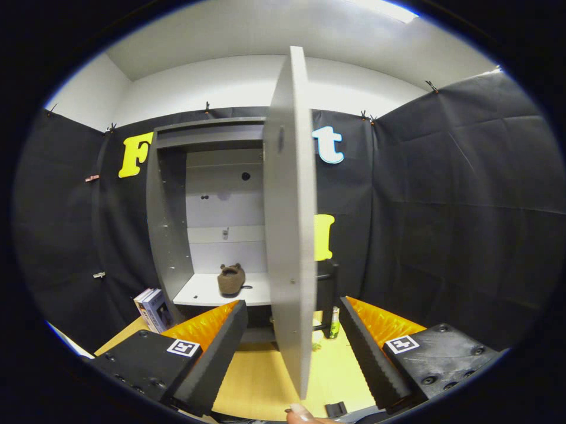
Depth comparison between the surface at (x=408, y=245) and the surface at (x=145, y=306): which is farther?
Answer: The surface at (x=408, y=245)
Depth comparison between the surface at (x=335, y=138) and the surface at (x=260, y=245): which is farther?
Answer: The surface at (x=335, y=138)
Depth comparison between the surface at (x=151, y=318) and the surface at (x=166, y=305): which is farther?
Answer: The surface at (x=166, y=305)
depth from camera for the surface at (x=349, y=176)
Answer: 45.4 inches
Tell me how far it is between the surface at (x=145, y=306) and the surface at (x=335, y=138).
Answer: 57.0 inches
